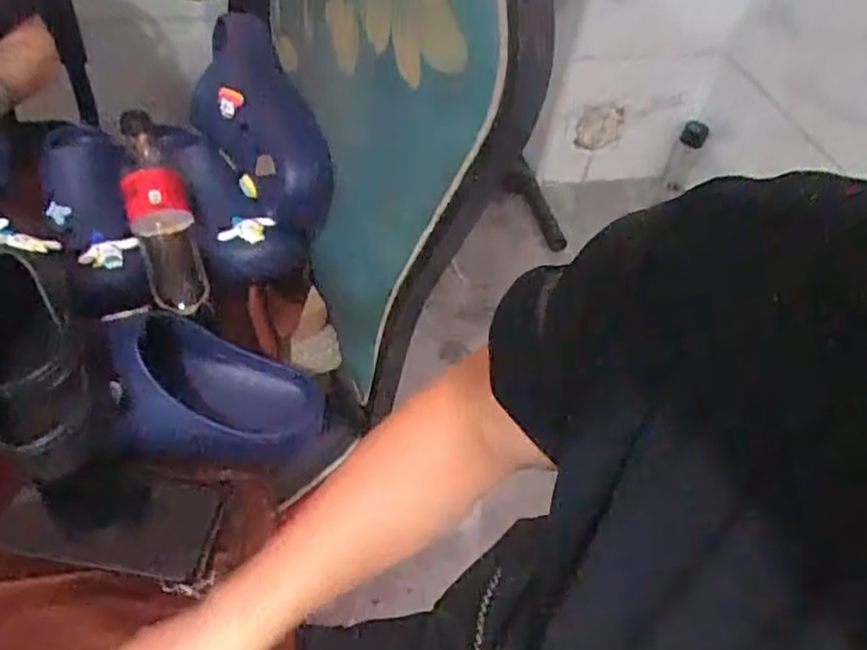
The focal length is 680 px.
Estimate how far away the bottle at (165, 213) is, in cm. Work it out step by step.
Endpoints: (133, 109), (185, 316)
Real size: about 21.8 cm
Apparent size = sqrt((185 - 133)^2 + (316 - 109)^2) = 213 px
Depth = focal length * real size / apparent size = 680 * 21.8 / 213 = 69.6 cm
